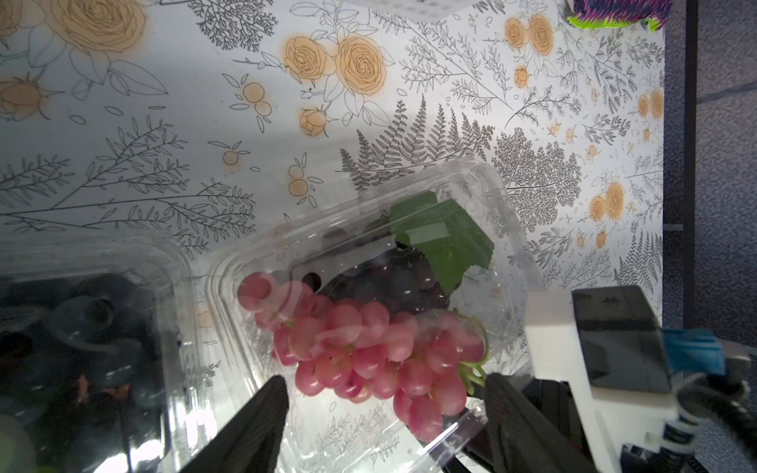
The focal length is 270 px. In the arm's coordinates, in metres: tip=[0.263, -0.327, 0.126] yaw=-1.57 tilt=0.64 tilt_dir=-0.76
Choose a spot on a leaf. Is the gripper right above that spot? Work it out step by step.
Leaf: at (143, 82)
Spot straight below the gripper: (314, 307)
Offset right in the image ≈ -0.093 m
Offset up in the image ≈ 0.130 m
Image right, in the arm's axes = (cos(yaw), sin(yaw)) = (cos(-1.57), sin(-1.57)) = (0.001, -1.000)
Image up, in the arm's axes = (-sin(yaw), cos(yaw)) = (1.000, 0.001)
Move = offset right × image right + offset up × image up = -0.093 × (0.001, -1.000) + 0.130 × (1.000, 0.001) = (0.130, 0.093) m
Goal = tip + move = (0.263, -0.327) + (0.130, 0.093) = (0.393, -0.234) m
Distance to move = √(0.130² + 0.093²) = 0.160 m
Lined up (within 0.02 m)? 0.160 ≥ 0.02, so no
